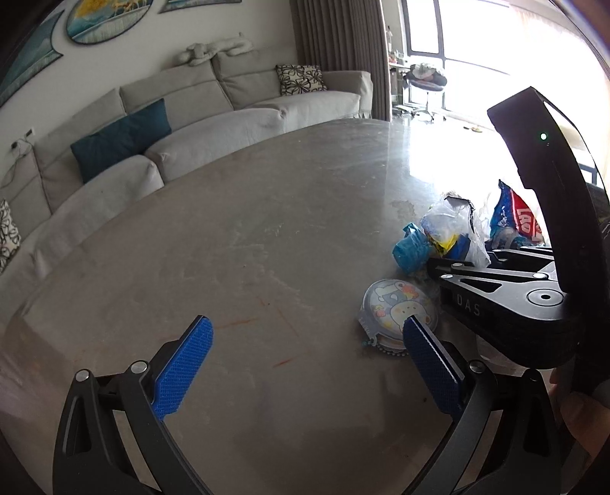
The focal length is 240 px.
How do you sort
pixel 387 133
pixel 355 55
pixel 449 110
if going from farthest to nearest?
pixel 449 110 > pixel 355 55 > pixel 387 133

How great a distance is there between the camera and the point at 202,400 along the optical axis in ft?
0.400

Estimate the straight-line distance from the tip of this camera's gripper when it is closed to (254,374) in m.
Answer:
0.055

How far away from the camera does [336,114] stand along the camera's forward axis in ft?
4.570

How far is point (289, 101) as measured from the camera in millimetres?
1233

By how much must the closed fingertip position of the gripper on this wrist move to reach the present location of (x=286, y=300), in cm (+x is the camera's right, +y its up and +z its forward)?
(-1.5, 0.0, 4.8)

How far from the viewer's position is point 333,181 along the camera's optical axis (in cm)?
31.2

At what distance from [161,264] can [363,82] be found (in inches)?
74.16

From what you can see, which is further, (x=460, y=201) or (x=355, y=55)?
(x=355, y=55)

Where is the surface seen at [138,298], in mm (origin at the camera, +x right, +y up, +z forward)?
(-172, -44, 192)

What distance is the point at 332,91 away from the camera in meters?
1.451

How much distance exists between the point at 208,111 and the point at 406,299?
1721 mm

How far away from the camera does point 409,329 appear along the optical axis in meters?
0.102

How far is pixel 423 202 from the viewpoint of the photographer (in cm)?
25.6

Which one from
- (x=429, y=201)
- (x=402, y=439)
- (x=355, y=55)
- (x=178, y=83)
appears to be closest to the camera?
(x=402, y=439)

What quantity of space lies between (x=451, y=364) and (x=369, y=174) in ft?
0.991

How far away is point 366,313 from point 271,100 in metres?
1.642

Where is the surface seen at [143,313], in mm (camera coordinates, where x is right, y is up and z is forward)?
(-155, -55, 179)

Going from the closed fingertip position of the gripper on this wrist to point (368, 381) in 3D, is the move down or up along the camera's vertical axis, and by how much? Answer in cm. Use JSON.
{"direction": "down", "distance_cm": 4.3}

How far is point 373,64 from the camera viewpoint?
4.724 feet

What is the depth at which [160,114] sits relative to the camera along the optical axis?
1.012 meters

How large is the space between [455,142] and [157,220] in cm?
64.3

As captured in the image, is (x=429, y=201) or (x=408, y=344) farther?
(x=429, y=201)

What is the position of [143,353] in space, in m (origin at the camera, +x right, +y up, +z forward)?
(-0.135, -0.082, 0.148)

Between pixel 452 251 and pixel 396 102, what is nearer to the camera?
pixel 452 251

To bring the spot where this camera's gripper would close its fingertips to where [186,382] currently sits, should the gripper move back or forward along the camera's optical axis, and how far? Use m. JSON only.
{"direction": "back", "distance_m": 0.055}

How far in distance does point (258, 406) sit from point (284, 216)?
0.646 ft
